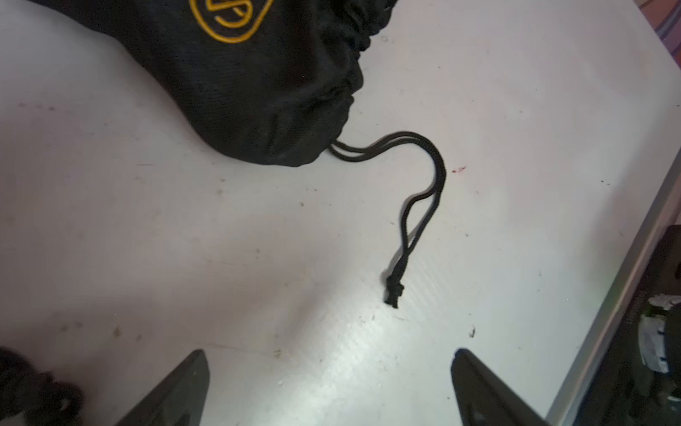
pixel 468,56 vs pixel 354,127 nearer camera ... Pixel 354,127.
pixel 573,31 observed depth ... 26.6 cm.
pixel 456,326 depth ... 18.4 cm.
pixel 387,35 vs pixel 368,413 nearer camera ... Pixel 368,413.
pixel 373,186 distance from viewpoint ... 17.9 cm.
